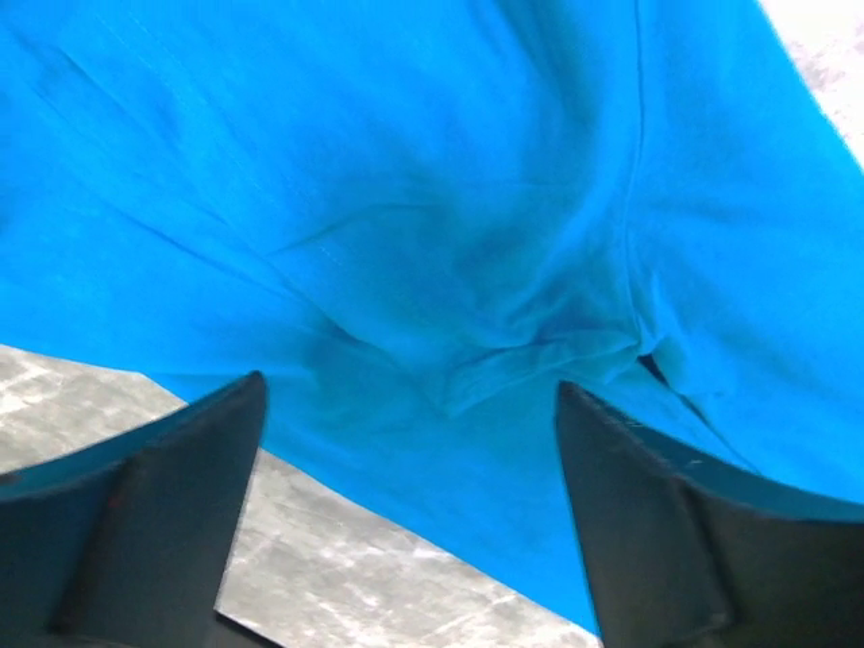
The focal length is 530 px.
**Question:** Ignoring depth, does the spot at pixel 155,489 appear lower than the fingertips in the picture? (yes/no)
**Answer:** yes

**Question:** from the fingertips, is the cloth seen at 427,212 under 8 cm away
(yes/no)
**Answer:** yes

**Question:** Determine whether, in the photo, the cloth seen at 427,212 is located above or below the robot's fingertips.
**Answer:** above

